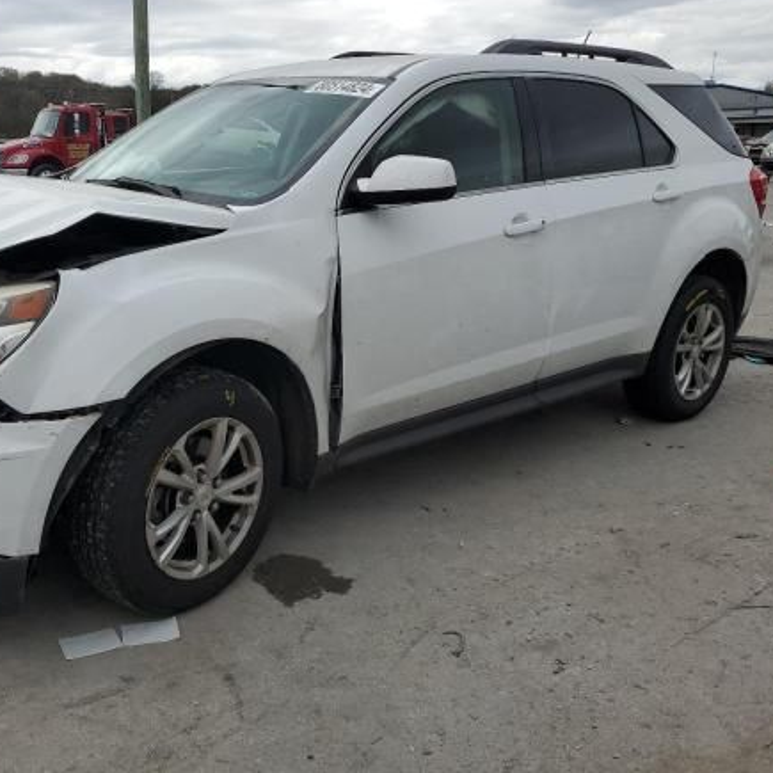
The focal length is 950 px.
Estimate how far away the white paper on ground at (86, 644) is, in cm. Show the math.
Endpoints: (60, 651), (120, 637)
Real span ≈ 18.3 cm
Span in the image = √((120 - 60)² + (651 - 637)²) = 62 px
Depth = focal length × real span / span in the image = 950 × 18.3 / 62 = 280.4 cm
